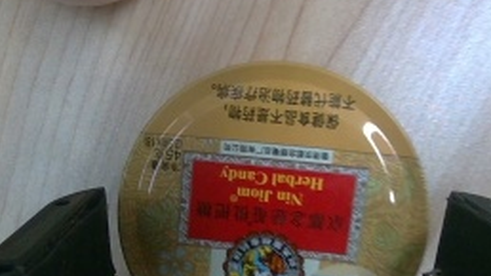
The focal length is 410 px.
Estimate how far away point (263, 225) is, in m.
0.094
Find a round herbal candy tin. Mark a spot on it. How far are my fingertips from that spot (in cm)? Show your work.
Where the fingertips would meet: pixel (271, 227), depth ≈ 11.4 cm
Round herbal candy tin: pixel (273, 197), depth ≈ 9.3 cm
Forward = object depth − fingertip depth = 9.3 − 11.4 = -2.1 cm
Right of the fingertips ≈ -0.1 cm
Down from the fingertips ≈ -0.8 cm
Distance = √(forward² + right² + down²) = √((-2.1)² + (-0.1)² + (-0.8)²) = 2.2 cm
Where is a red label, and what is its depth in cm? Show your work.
Location: (248, 198)
Edge pixels: (189, 196), (350, 214)
Apparent size = √((350 − 189)² + (214 − 196)²) = 162 px
Real size ≈ 3.6 cm
Depth = focal length × real size ÷ apparent size = 410 × 3.6 ÷ 162 = 9.1 cm
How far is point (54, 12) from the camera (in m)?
0.113
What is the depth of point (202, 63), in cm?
11.2
